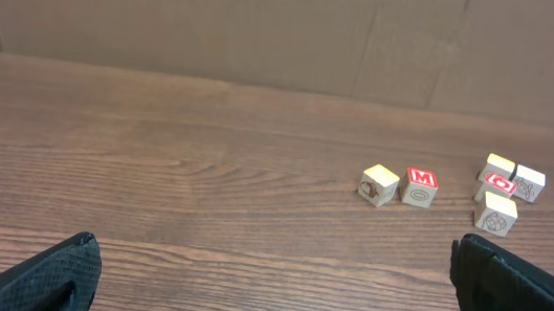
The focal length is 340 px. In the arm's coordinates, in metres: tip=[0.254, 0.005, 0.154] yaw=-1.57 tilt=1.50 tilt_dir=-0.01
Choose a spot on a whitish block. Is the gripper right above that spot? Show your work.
Whitish block: pixel (495, 214)
Where the gripper would land: below the picture
Gap right in the picture ≈ 0.256 m
Gap up in the picture ≈ 0.197 m
Picture right, in the arm's axes = (cos(yaw), sin(yaw)) = (cos(-1.57), sin(-1.57)) = (0.001, -1.000)
Picture up, in the arm's axes = (-sin(yaw), cos(yaw)) = (1.000, 0.001)
Move = gap right × picture right + gap up × picture up = 0.256 × (0.001, -1.000) + 0.197 × (1.000, 0.001) = (0.197, -0.256) m
New position = tip + move = (0.254, 0.005) + (0.197, -0.256) = (0.451, -0.251) m
Length of the move = √(0.197² + (-0.256)²) = 0.323 m
Lined up (within 0.02 m)? 0.323 ≥ 0.02, so no
